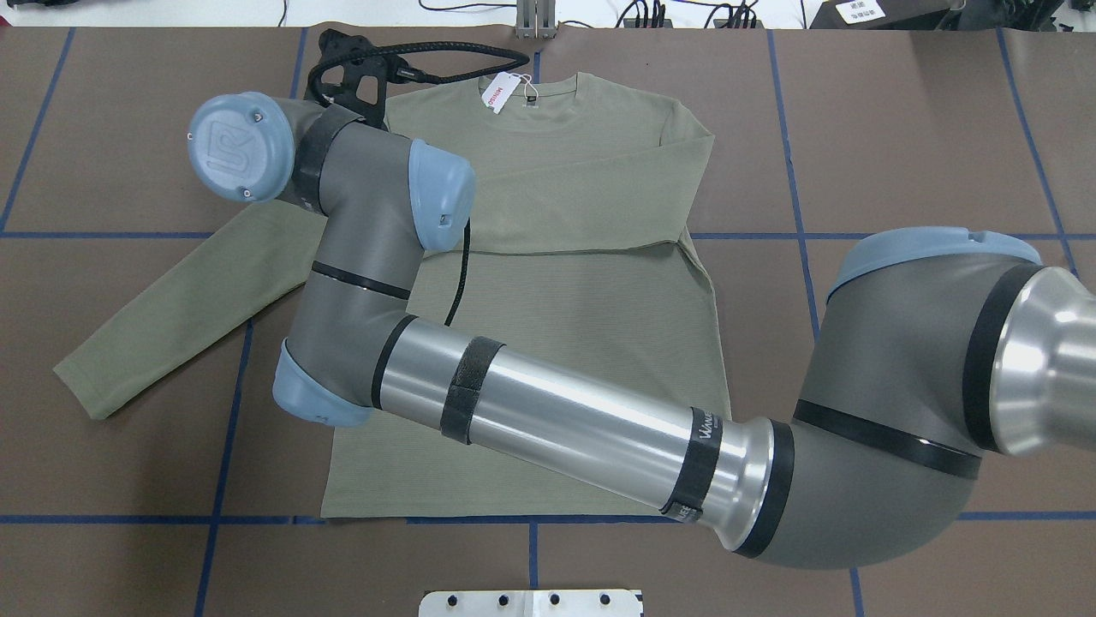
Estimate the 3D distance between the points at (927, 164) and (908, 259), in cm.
70.7
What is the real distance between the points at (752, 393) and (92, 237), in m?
0.985
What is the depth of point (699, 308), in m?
0.857
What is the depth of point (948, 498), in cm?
36.3
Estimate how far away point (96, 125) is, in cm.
95.6
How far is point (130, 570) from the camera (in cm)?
73.1
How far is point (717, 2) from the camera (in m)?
1.190
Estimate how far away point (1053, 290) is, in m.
0.330
